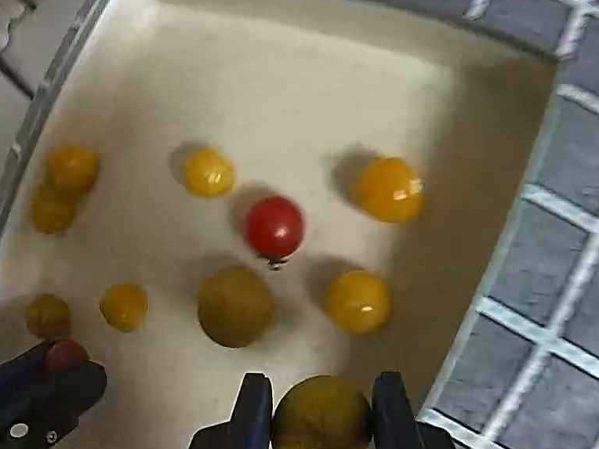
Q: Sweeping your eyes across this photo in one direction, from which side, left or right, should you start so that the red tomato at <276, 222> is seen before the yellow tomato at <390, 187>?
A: left
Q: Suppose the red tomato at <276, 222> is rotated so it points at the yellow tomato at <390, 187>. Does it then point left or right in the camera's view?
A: right
